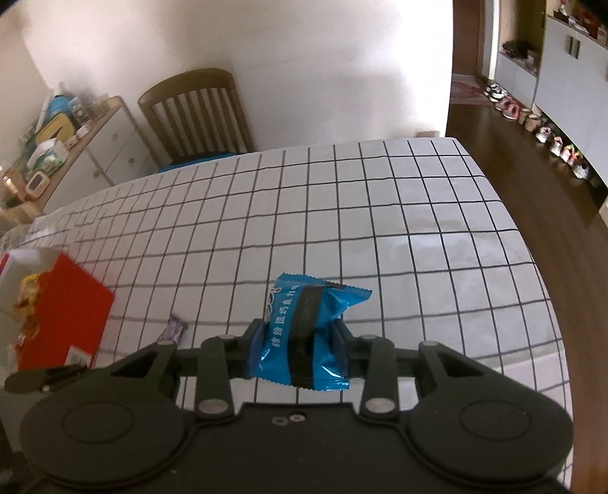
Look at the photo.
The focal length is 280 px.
Subtracting the depth of pixel 180,47 from that of pixel 252,103 gives 8.7in.
Pixel 228,43 and pixel 312,229 differ in depth, and the closer of them is pixel 312,229.
When pixel 185,391 and pixel 199,285 are compared by distance to the camera, the closer is pixel 185,391.
Pixel 501,326 lies at a distance from pixel 312,229 of about 8.9in.
Pixel 501,326 has a depth from the camera of 8.3in.
